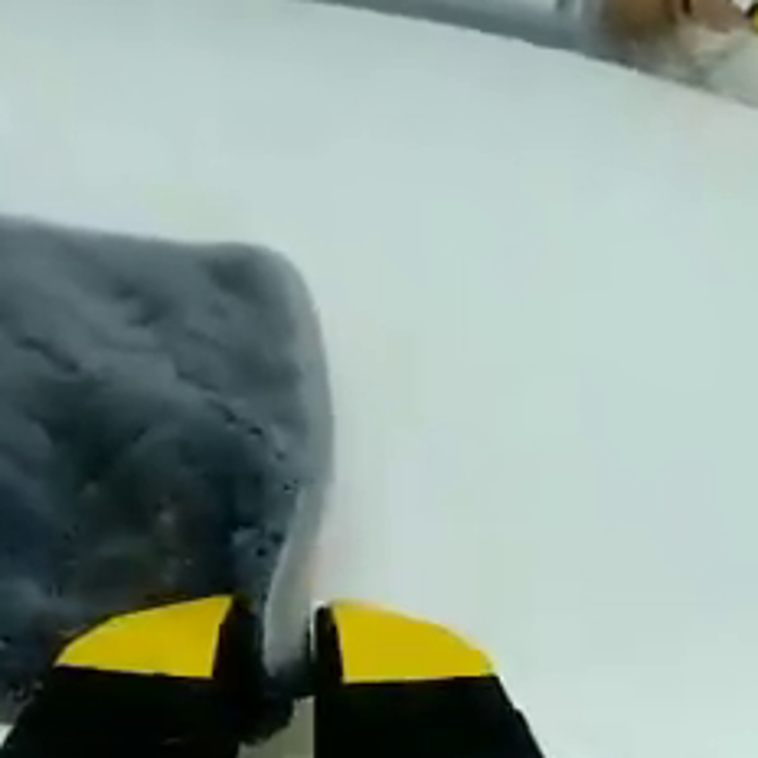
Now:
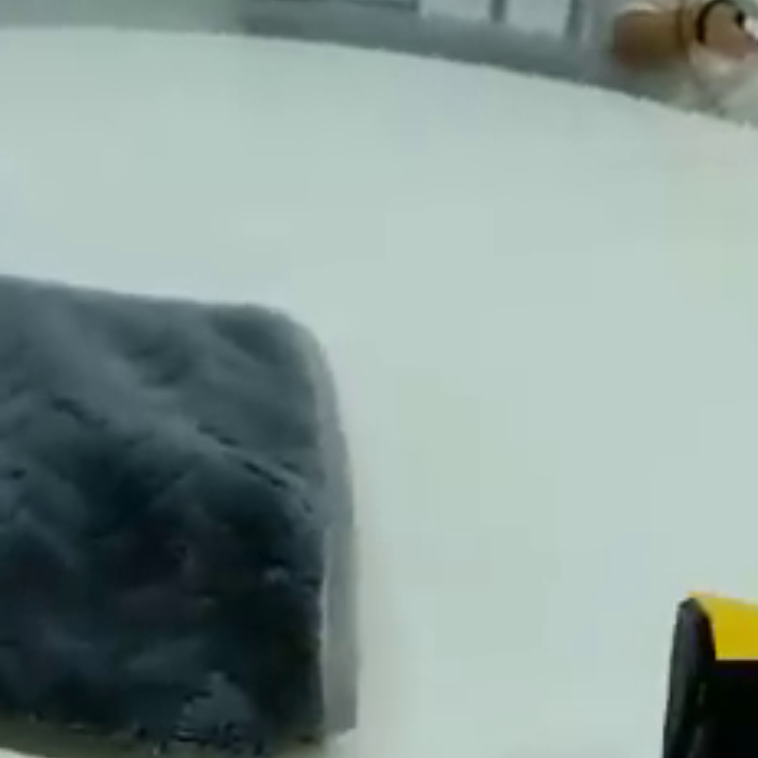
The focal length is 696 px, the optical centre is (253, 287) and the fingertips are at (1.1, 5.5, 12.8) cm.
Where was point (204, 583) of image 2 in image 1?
[178, 539]
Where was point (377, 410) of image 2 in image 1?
[361, 362]
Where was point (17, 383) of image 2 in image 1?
out of view
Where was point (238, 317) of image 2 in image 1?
[226, 257]
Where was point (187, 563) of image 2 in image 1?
[163, 518]
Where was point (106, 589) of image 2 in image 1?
[75, 542]
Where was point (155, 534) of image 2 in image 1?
[127, 484]
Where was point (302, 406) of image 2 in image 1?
[285, 353]
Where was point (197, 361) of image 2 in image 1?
[179, 302]
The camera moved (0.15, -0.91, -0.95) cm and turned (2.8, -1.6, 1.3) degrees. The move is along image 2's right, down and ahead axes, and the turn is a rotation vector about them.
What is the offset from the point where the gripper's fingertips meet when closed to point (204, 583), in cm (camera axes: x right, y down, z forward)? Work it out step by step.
Same point in image 1: (178, 539)
Lens distortion: too large to triangulate
Estimated depth: about 14.1 cm
Right of the camera: about -1.1 cm
Down from the camera: about 6.4 cm
Offset = (right, down, depth) - fingertips = (-1.1, 6.4, 14.1) - (1.1, 5.5, 12.8) = (-2.2, 0.9, 1.3) cm
Between the fingers? maybe
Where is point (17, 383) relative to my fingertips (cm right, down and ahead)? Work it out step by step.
Same point in image 1: out of view, so can't triangulate
Estimated depth: about 19.7 cm
Right of the camera: about -7.0 cm
Down from the camera: about 2.9 cm
Offset = (right, down, depth) - fingertips = (-7.0, 2.9, 19.7) - (1.1, 5.5, 12.8) = (-8.1, -2.6, 6.9) cm
Between the fingers? no
